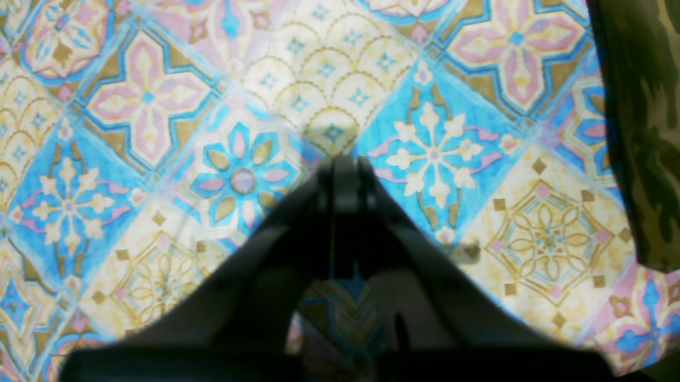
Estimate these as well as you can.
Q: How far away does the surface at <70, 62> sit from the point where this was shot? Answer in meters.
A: It's about 0.198 meters away.
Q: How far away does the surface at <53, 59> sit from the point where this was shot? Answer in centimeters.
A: Depth: 19.9 centimeters.
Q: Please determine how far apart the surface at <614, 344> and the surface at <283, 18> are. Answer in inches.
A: The distance is about 11.5 inches.
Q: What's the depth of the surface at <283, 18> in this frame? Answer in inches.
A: Approximately 7.6 inches.
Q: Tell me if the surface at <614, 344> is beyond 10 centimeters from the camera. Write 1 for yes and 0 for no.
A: 1
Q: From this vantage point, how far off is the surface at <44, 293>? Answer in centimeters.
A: The camera is 19.3 centimeters from the surface at <44, 293>.
